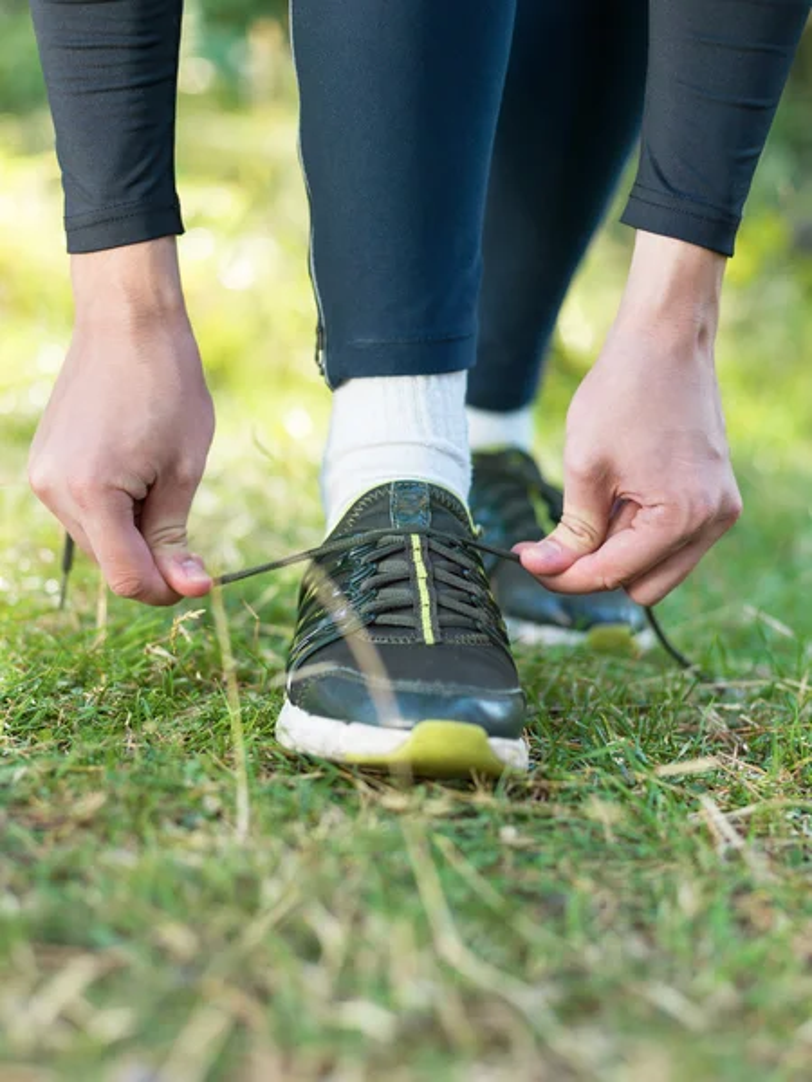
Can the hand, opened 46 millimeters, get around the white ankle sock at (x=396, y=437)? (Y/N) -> N
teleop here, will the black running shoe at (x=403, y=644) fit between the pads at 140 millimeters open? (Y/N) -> Y
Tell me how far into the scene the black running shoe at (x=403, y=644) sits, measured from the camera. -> ~766 millimeters
